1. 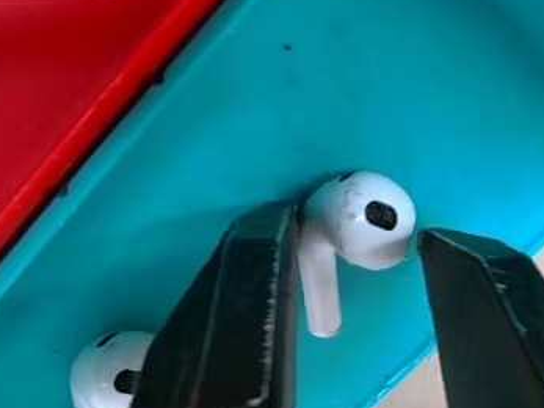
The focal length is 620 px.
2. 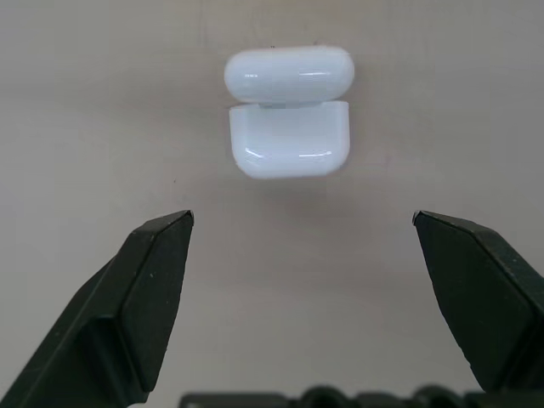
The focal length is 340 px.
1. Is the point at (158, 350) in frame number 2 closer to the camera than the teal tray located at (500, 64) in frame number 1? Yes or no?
yes
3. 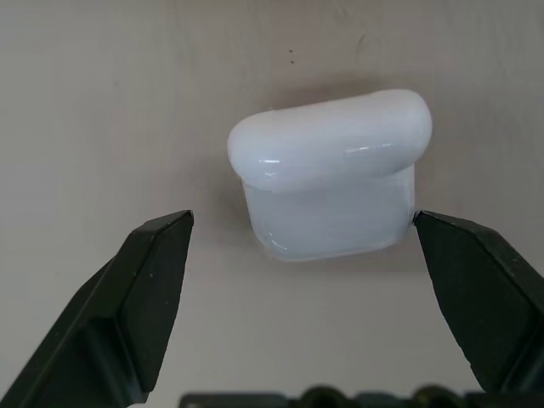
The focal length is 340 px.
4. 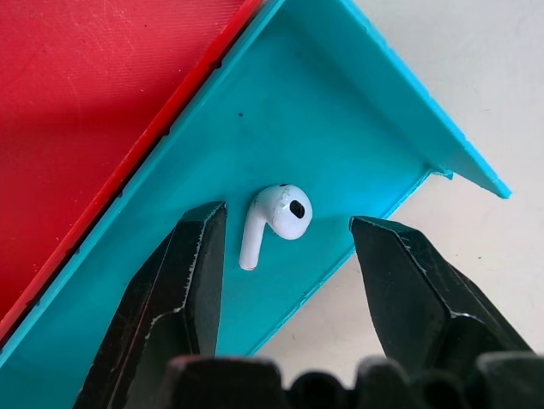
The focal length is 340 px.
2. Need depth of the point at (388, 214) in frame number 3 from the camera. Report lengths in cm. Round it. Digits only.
9
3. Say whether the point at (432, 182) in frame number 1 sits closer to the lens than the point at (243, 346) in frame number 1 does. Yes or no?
no
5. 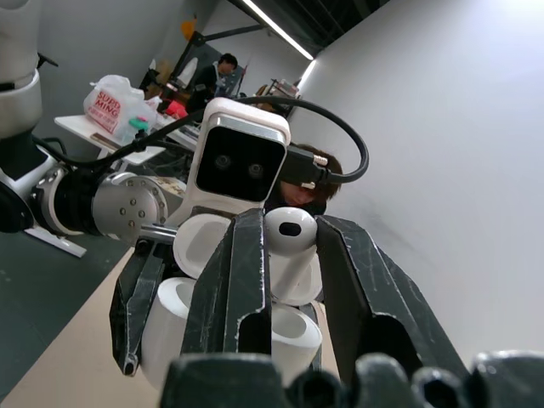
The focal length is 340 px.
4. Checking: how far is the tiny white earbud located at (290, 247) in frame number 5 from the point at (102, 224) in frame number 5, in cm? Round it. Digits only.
22
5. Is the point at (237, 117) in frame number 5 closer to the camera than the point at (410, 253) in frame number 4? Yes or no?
no
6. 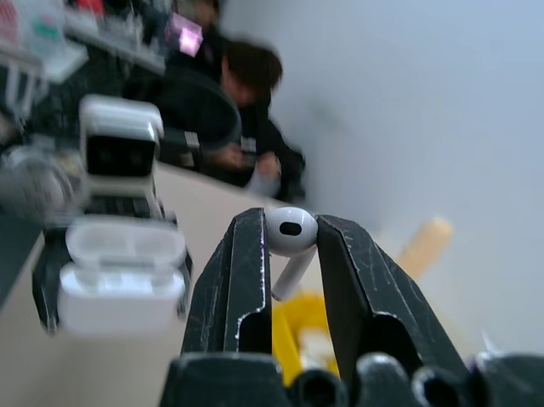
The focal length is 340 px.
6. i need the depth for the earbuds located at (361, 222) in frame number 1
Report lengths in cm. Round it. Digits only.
9
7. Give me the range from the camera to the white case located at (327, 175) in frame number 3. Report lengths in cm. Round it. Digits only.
8
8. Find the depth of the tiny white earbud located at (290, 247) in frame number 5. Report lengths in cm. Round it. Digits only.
10
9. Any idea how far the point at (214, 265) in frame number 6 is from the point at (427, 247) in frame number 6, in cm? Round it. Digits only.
65
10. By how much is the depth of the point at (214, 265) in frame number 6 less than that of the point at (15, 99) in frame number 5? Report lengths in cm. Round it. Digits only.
15
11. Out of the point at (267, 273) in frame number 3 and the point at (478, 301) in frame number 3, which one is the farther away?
point at (267, 273) in frame number 3
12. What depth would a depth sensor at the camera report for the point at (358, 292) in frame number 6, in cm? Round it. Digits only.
6
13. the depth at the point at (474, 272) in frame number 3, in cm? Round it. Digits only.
7
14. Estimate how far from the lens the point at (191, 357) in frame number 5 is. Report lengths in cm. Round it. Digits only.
5
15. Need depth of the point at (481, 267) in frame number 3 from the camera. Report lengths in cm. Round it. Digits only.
7
